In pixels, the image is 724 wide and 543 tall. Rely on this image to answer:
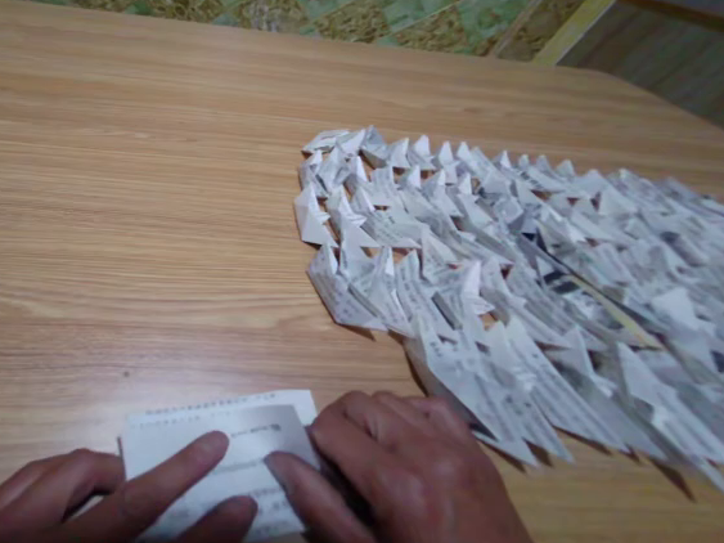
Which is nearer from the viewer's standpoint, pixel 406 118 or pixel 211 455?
pixel 211 455

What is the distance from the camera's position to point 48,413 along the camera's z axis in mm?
206

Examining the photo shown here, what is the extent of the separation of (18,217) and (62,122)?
18.7 cm

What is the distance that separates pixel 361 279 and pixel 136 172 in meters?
0.240

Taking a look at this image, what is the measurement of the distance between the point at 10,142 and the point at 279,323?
1.138ft

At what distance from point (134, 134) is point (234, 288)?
0.263 meters

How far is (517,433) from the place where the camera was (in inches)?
11.67

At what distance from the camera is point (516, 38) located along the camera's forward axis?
7.040ft

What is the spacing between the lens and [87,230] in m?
0.275

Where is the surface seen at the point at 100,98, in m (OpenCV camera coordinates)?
(-0.311, -0.275, 0.391)

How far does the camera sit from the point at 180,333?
10.24 inches

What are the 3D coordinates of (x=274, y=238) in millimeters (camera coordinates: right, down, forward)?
(-70, -34, 340)

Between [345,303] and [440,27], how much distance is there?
7.821ft

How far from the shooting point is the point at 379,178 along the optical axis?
1.408 feet

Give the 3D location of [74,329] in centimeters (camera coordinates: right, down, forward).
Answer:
(-17.4, 5.3, 23.2)

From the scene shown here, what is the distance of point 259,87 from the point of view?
53.6cm

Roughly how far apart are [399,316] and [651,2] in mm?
2459

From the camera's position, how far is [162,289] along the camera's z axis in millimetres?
272

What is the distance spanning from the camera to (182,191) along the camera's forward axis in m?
0.337
